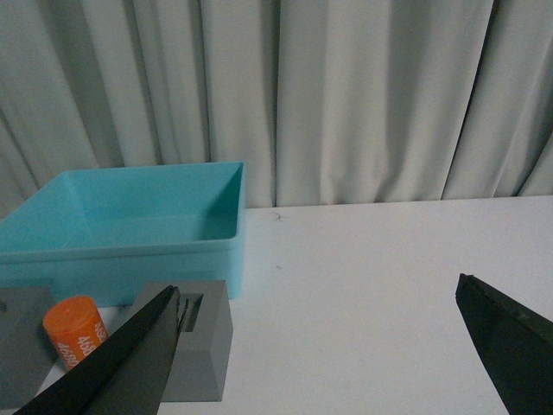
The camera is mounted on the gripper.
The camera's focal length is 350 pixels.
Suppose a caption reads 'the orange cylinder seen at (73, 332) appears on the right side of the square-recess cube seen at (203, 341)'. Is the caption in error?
yes

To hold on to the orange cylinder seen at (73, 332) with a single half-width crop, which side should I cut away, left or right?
right

